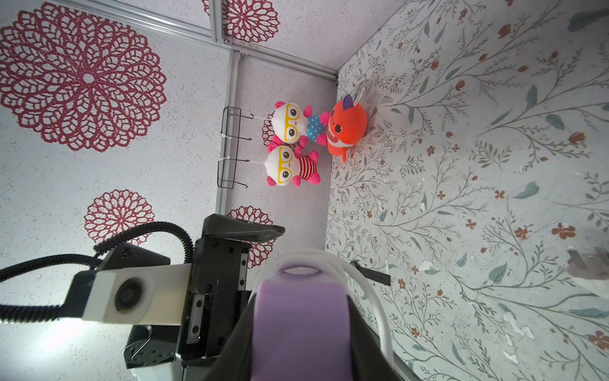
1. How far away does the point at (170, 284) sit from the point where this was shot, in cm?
19.0
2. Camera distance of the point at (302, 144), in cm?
73.4
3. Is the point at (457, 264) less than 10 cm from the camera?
No.
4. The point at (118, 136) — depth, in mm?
618
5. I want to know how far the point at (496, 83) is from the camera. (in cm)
30.1
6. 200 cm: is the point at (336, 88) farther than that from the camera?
No.
